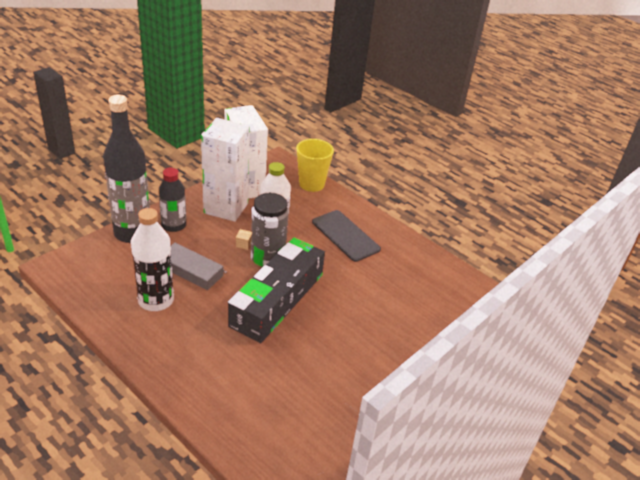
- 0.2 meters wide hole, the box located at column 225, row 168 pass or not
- yes
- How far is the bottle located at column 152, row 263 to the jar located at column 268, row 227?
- 0.23 meters
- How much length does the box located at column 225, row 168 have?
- 0.21 meters
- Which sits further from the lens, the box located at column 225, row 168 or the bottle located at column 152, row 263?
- the box
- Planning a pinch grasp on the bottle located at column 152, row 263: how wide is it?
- 0.06 meters
